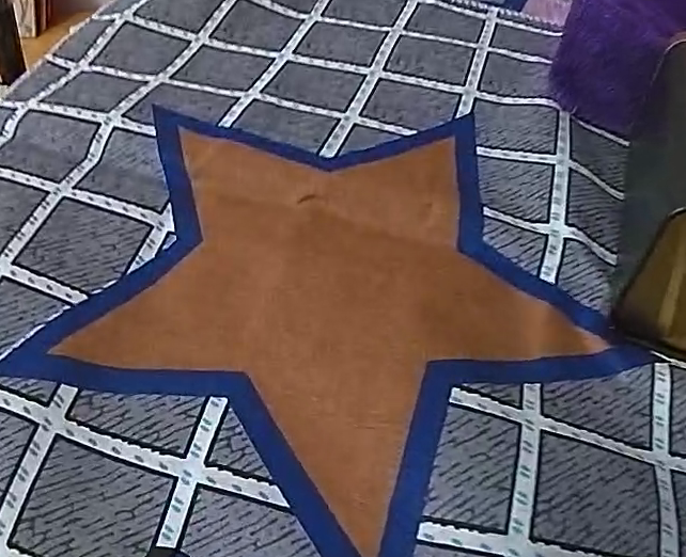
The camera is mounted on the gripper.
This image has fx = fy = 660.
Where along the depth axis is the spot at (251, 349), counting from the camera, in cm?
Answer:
Roughly 18.9 centimeters
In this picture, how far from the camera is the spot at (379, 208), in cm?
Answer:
Roughly 22.7 centimeters
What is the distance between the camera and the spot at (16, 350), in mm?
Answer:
Roughly 180 millimeters
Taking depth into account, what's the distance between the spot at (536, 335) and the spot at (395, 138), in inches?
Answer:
Roughly 4.0 inches
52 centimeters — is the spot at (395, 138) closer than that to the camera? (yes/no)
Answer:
Yes
